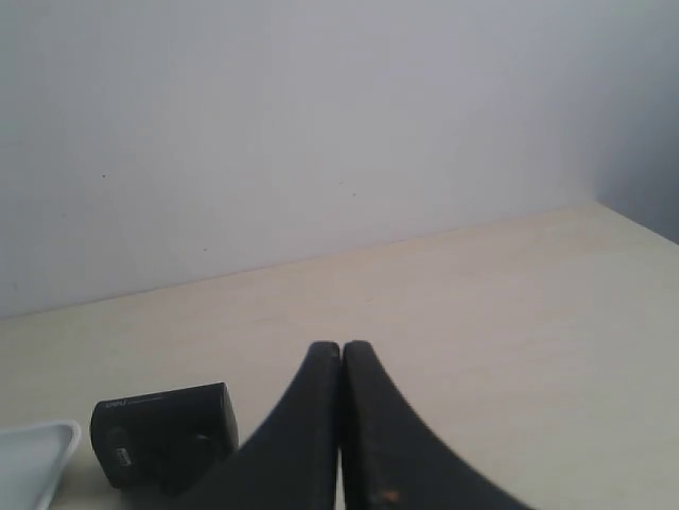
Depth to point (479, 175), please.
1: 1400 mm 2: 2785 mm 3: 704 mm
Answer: 3: 704 mm
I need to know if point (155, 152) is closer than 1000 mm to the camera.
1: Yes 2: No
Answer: 1: Yes
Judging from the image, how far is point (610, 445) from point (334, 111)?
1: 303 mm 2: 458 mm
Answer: 2: 458 mm
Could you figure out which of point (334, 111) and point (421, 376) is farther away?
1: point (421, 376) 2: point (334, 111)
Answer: 2: point (334, 111)
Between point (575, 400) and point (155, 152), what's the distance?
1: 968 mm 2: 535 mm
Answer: 2: 535 mm
